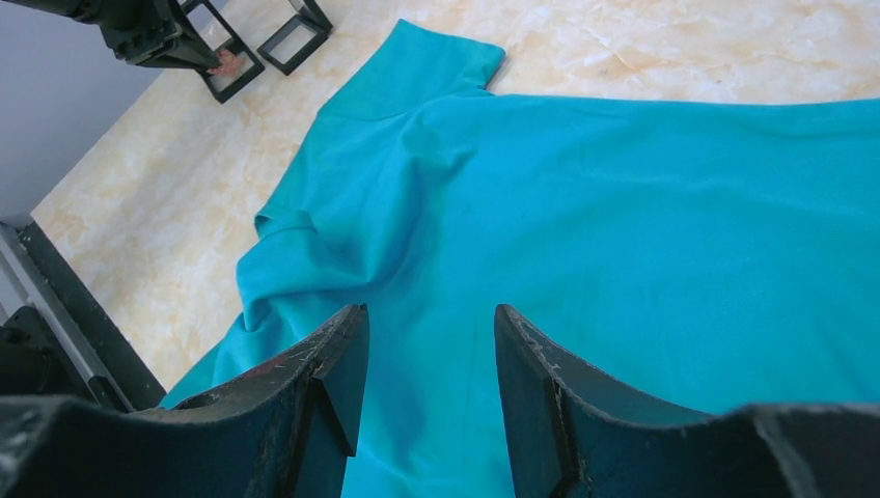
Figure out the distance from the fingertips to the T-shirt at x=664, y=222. approximately 9.0 inches
